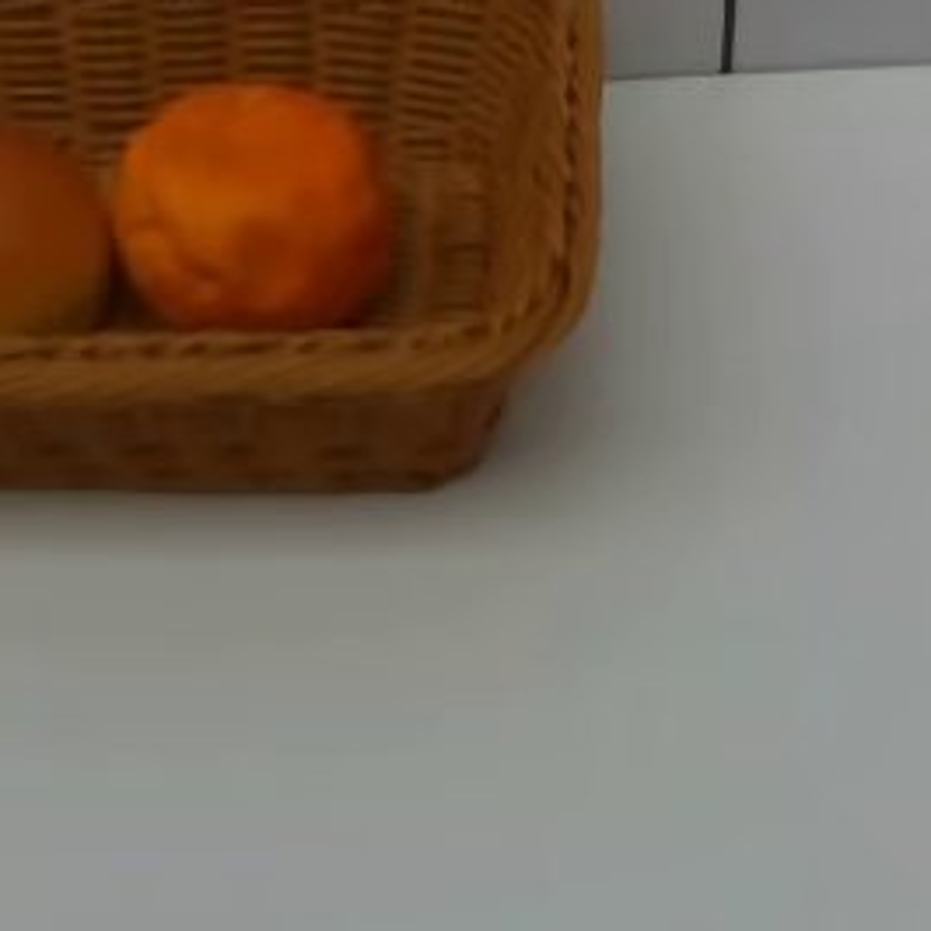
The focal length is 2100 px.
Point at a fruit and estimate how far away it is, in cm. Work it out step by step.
Position in the image: (250, 208)
Endpoints: (117, 208), (393, 208)
Apparent size = 393 − 117 = 276 px
Physical size ≈ 7.3 cm
Depth = focal length × physical size / apparent size = 2100 × 7.3 / 276 = 55.5 cm
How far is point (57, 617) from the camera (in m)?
0.53
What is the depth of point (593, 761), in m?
0.48
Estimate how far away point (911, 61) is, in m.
0.66
